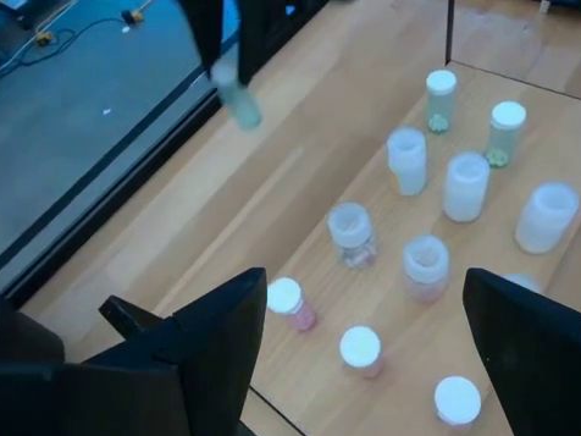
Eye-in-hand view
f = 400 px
(1) Does the pink bottles at 288,301 lie on the left-hand or right-hand side of the gripper? Answer in a sentence.
Solution: To center on the pink bottles at 288,301, the arm must translate left.
(2) What forward distance along the gripper's pointing direction separates the fingertips from the pink bottles at 288,301? Answer in a sentence.
Solution: Only counting the approach direction, the pink bottles at 288,301 are forward of the fingertip plane by 152 millimeters.
